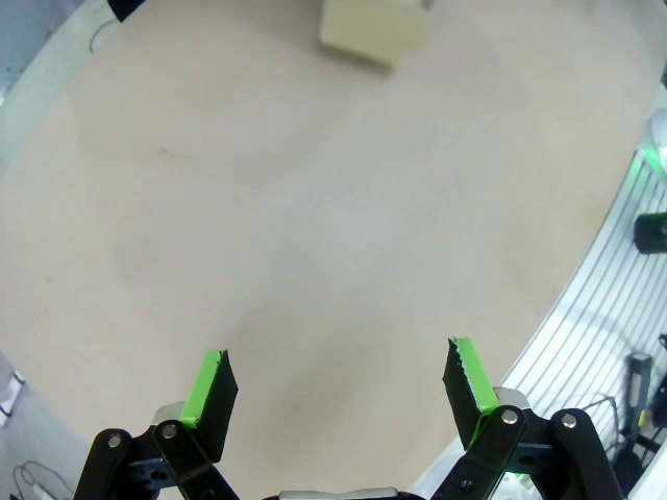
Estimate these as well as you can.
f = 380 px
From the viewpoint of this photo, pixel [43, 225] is 33.0cm away.
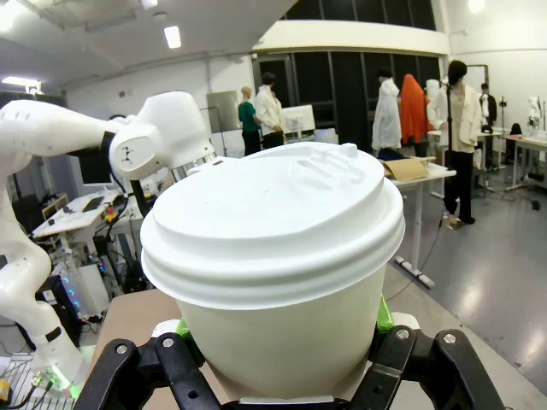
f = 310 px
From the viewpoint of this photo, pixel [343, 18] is 554.1cm away.
